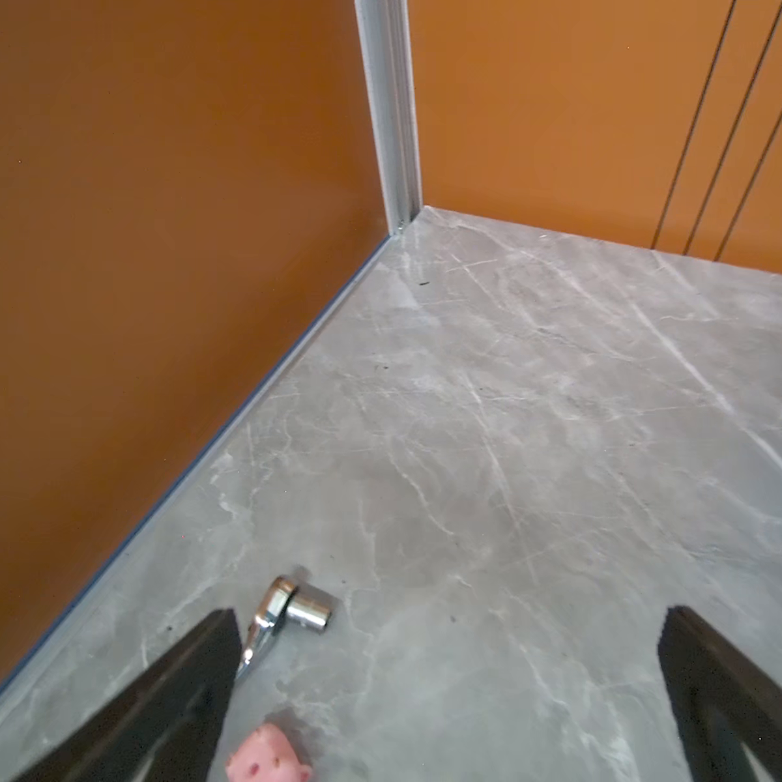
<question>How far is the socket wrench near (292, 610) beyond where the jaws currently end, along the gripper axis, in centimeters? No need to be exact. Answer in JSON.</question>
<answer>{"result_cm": 13}</answer>
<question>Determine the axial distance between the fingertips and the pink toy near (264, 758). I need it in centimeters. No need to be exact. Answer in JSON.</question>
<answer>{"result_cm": 6}</answer>
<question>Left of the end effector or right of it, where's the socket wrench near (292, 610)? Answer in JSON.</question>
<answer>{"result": "left"}</answer>
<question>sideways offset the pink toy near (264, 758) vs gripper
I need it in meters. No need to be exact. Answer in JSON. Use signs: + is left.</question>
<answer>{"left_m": 0.09}</answer>
